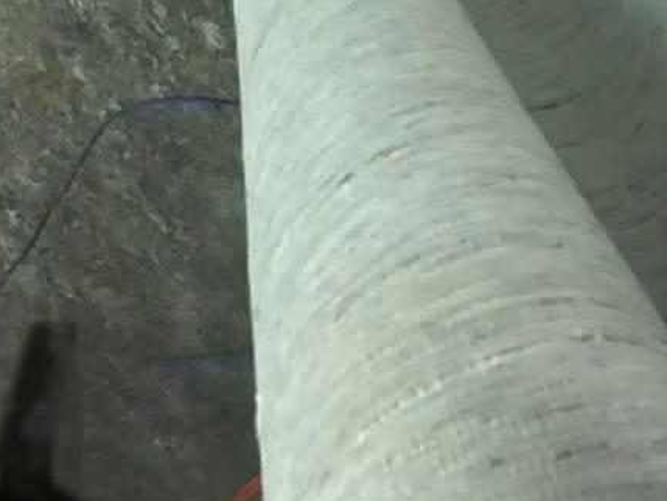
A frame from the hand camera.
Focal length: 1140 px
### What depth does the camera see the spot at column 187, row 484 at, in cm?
Looks like 194.1 cm.

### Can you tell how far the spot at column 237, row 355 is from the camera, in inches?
70.8 in from the camera.

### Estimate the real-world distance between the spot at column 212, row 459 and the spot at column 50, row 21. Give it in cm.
Straight line: 80.2 cm.

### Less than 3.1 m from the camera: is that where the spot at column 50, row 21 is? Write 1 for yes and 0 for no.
1

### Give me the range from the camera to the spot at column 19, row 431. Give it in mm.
123 mm.

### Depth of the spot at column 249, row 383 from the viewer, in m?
1.829 m or so.

